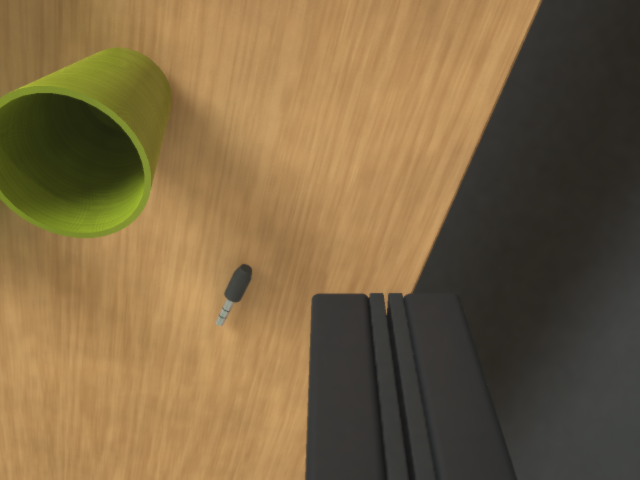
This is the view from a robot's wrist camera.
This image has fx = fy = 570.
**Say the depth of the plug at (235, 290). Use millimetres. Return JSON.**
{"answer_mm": 401}

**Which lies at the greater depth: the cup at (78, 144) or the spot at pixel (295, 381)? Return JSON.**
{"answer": "spot at pixel (295, 381)"}

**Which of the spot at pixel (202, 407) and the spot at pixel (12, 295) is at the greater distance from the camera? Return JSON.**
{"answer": "spot at pixel (202, 407)"}

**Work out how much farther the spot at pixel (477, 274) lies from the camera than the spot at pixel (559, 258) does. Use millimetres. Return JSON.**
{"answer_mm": 212}

